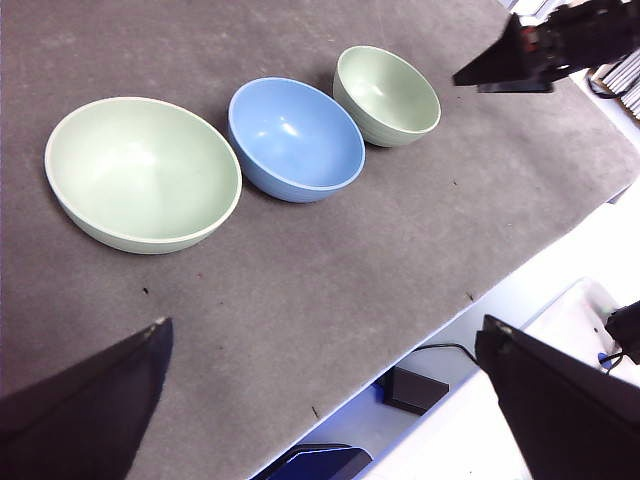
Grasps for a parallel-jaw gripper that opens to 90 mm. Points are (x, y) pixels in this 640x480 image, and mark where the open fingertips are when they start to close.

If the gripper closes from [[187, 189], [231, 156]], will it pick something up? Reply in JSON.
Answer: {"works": false, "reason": "blocked"}

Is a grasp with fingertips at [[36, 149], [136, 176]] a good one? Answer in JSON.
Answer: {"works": true}

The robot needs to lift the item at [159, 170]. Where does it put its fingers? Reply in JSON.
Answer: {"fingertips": [[151, 188], [244, 205]]}

